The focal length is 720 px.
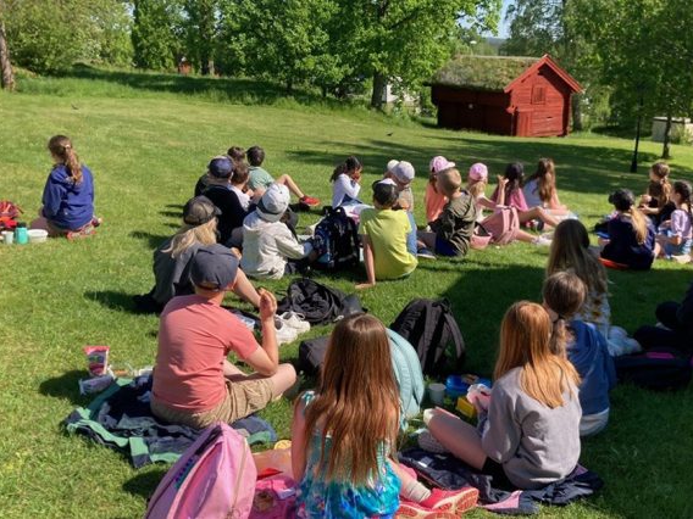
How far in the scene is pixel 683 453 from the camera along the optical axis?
4.92 meters

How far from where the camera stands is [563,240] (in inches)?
241

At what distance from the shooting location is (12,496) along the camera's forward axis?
433 centimetres

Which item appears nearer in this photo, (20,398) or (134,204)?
(20,398)

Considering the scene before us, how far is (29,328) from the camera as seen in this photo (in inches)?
269

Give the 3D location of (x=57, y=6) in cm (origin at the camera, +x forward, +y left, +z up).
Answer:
(2946, 1152, 1013)

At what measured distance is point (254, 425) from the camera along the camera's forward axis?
16.7ft

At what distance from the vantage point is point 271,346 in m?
5.10

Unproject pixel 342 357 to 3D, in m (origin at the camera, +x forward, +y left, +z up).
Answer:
(3.60, 0.02, -0.49)

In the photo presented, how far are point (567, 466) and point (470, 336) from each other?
277 cm

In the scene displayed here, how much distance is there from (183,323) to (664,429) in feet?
11.7

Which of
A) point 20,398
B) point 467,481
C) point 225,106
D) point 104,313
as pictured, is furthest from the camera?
point 225,106

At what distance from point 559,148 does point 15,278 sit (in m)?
25.3

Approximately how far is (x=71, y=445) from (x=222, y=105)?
29546 millimetres

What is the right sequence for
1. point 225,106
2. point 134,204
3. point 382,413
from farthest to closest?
1. point 225,106
2. point 134,204
3. point 382,413

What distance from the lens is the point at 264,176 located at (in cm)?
1105

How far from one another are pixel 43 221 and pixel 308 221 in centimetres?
400

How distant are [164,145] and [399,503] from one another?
15941 millimetres

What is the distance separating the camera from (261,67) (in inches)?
1496

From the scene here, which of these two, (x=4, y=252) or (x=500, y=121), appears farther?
(x=500, y=121)

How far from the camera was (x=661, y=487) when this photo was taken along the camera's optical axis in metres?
4.52

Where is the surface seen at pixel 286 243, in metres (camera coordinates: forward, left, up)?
(8.45, 0.70, 0.19)

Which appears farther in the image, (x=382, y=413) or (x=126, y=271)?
(x=126, y=271)
